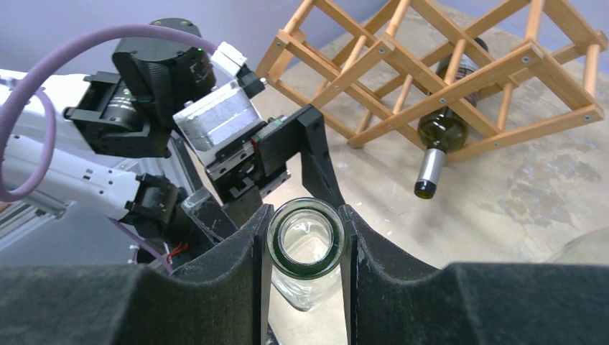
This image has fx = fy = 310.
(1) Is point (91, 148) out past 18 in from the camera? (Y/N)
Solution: N.
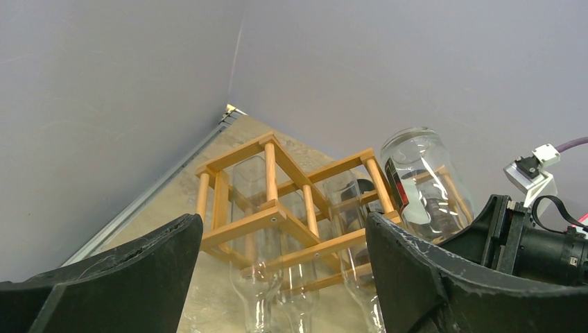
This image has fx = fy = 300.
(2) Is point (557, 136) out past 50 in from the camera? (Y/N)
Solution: N.
